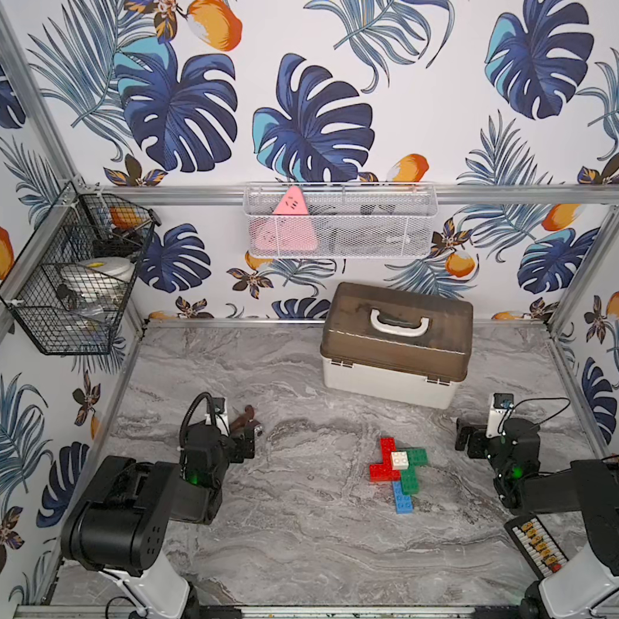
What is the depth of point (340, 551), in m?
0.851
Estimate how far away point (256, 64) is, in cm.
77.4
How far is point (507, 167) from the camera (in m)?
0.919
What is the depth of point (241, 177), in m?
0.949
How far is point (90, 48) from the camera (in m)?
0.754
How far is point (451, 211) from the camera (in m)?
0.999
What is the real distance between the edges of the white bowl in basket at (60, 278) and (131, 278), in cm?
12.3
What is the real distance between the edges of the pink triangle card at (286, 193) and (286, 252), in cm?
11.8
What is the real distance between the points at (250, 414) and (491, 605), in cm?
62.9
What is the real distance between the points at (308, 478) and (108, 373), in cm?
60.1
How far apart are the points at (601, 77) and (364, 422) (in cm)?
80.7
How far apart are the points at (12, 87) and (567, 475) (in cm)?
111.1
